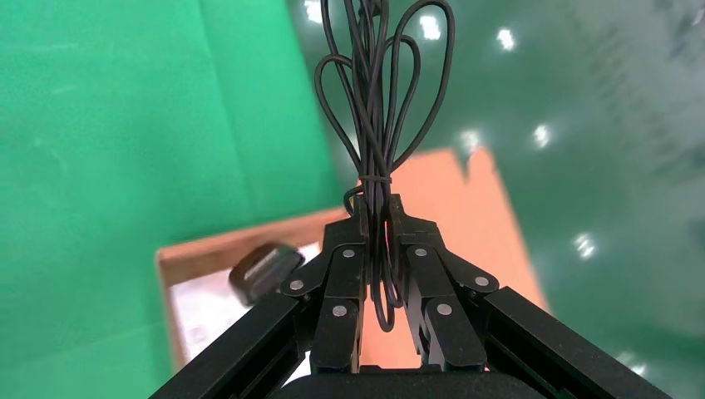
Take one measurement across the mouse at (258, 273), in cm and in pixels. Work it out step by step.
Real span ≈ 6.4 cm
Opposite edges: (234, 292), (294, 247)
Span in the image = √((294 − 234)² + (292 − 247)²) = 75 px
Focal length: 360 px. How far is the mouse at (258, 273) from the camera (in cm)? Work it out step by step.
Depth = focal length × real span ÷ span in the image = 360 × 6.4 ÷ 75 = 30.7 cm
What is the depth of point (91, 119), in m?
0.330
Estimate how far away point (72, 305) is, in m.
0.280
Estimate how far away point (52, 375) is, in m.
0.263
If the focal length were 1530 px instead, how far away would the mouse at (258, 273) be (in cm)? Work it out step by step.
Depth = focal length × real span ÷ span in the image = 1530 × 6.4 ÷ 75 = 130.6 cm
